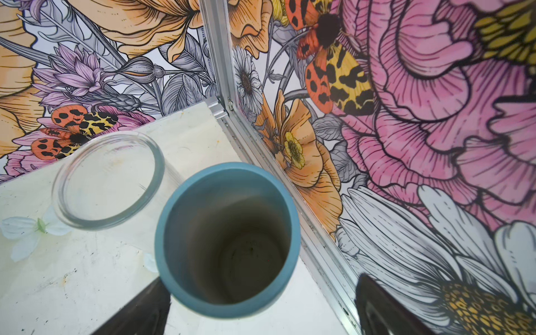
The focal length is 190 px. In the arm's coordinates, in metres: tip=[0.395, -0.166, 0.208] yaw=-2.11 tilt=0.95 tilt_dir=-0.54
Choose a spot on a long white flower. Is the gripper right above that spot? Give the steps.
Long white flower: pixel (460, 278)
Where the gripper would land: (260, 284)
Offset right in the picture ≈ 0.176 m
Offset up in the picture ≈ 0.003 m
Picture right, in the arm's axes = (cos(yaw), sin(yaw)) = (cos(-2.11), sin(-2.11)) = (-0.513, -0.858)
Picture up, in the arm's axes = (-sin(yaw), cos(yaw)) = (0.858, -0.513)
Move = offset right · picture right + offset up · picture up = 0.176 · (-0.513, -0.858) + 0.003 · (0.858, -0.513) = (-0.088, -0.153) m
New position = tip + move = (0.395, -0.166) + (-0.088, -0.153) = (0.307, -0.319) m
Distance to move = √((-0.088)² + (-0.153)²) = 0.177 m
Lined up (within 0.02 m)? 0.177 ≥ 0.02, so no
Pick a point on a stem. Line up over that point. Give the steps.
Stem: pixel (300, 35)
Where the gripper would land: (260, 284)
Offset right in the picture ≈ 0.044 m
Offset up in the picture ≈ 0.221 m
Picture right, in the arm's axes = (cos(yaw), sin(yaw)) = (cos(-2.11), sin(-2.11)) = (-0.513, -0.858)
Picture up, in the arm's axes = (-sin(yaw), cos(yaw)) = (0.858, -0.513)
Move = offset right · picture right + offset up · picture up = 0.044 · (-0.513, -0.858) + 0.221 · (0.858, -0.513) = (0.167, -0.151) m
New position = tip + move = (0.395, -0.166) + (0.167, -0.151) = (0.562, -0.317) m
Distance to move = √(0.167² + (-0.151)²) = 0.225 m
Lined up before moving (within 0.02 m)? 0.225 ≥ 0.02, so no
